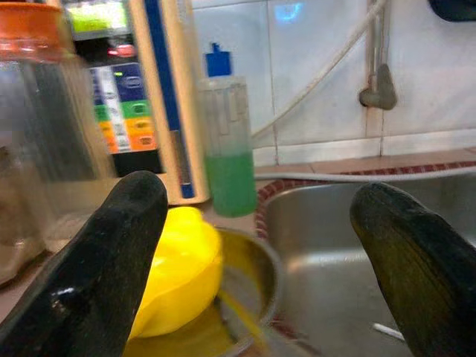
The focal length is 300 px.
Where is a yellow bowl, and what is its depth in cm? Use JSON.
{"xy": [182, 286], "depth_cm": 19.2}
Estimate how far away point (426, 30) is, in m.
0.481
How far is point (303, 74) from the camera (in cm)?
50.2
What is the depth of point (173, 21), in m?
0.317
